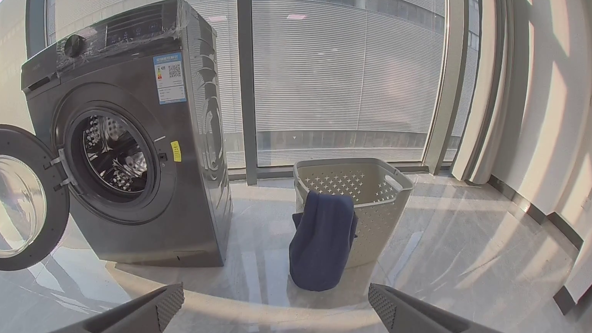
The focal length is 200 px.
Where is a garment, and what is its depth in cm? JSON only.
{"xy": [320, 246], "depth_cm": 53.8}
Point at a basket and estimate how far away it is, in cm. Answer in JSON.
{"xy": [379, 189], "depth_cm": 75.7}
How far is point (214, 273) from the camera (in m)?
0.706
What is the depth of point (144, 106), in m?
0.408
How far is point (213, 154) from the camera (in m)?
0.632
